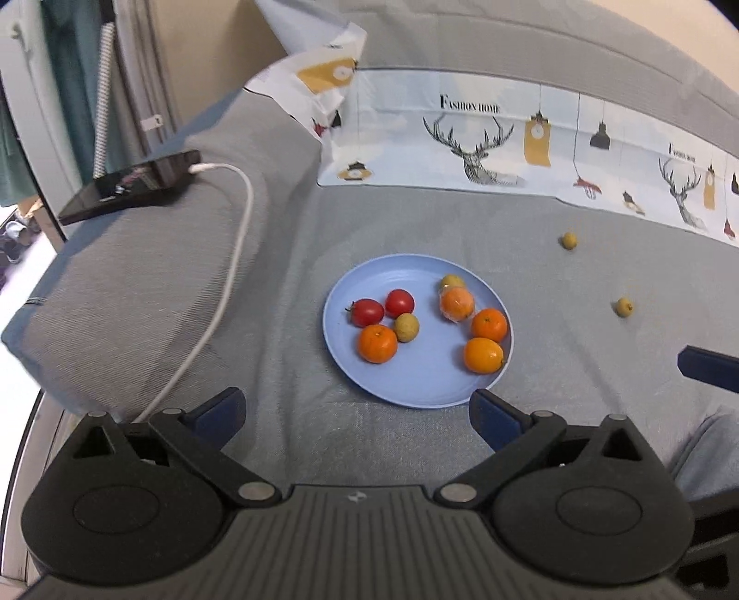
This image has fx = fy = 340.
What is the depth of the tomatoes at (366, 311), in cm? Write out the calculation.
Physical span: about 3.5 cm
Opposite edges: (350, 316), (383, 308)
Span in pixels = sqrt((383 - 350)^2 + (316 - 308)^2) = 34 px
Depth = focal length * physical span / span in pixels = 340 * 3.5 / 34 = 35.0 cm
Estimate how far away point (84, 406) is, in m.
0.153
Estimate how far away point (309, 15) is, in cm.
46.4
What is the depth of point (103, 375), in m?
0.158
